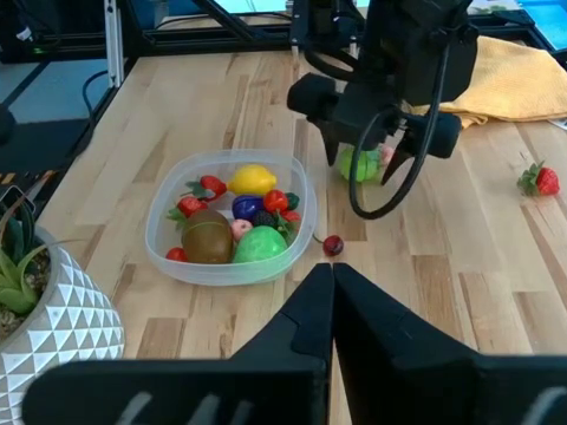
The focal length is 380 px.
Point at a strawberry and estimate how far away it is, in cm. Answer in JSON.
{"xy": [536, 182], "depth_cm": 43.3}
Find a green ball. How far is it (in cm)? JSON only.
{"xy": [261, 246], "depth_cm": 36.8}
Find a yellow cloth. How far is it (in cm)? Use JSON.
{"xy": [523, 89], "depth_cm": 53.8}
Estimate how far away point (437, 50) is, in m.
0.314
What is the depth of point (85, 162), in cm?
52.9
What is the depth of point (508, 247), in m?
0.398
